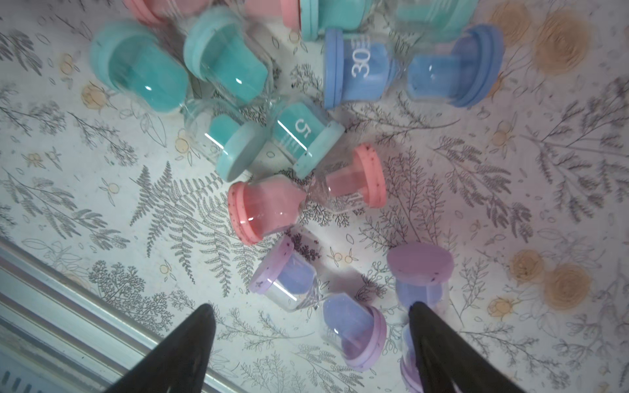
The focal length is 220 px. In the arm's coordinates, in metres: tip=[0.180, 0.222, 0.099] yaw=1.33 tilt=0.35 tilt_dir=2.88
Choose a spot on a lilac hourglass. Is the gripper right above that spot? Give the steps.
Lilac hourglass: at (296, 279)
Going straight down, the gripper lands at: (311, 243)
Error right in the picture ≈ -0.010 m
Error up in the picture ≈ -0.012 m
Picture right, in the arm's axes = (cos(yaw), sin(yaw)) = (cos(1.33), sin(1.33)) = (0.238, 0.971)
Picture up, in the arm's axes = (-sin(yaw), cos(yaw)) = (-0.971, 0.238)
Move = error right * picture right + error up * picture up = -0.010 * (0.238, 0.971) + (-0.012) * (-0.971, 0.238) = (0.009, -0.013) m
Goal = tip + move = (0.180, 0.222) + (0.009, -0.013) = (0.189, 0.209) m
Distance to move = sqrt(0.009^2 + (-0.013)^2) = 0.016 m
Lined up (within 0.02 m)? 0.016 < 0.02, so yes
